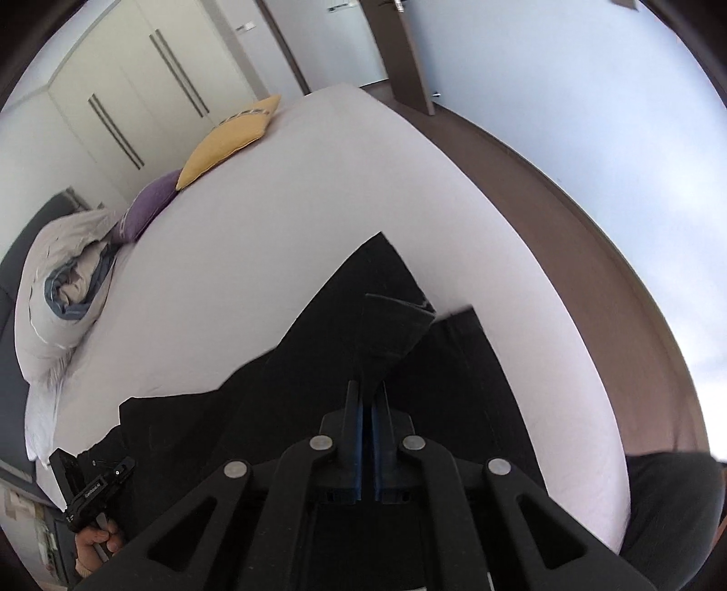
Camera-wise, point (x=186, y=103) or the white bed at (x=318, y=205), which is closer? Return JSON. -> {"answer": "white bed at (x=318, y=205)"}
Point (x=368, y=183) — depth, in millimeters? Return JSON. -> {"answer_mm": 391}
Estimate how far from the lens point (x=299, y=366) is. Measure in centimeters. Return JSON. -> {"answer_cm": 23.1}
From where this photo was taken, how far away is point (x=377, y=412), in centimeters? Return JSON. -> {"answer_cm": 9.4}
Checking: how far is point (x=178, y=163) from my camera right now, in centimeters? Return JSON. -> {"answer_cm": 175.1}
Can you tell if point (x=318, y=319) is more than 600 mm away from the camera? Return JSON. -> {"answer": false}
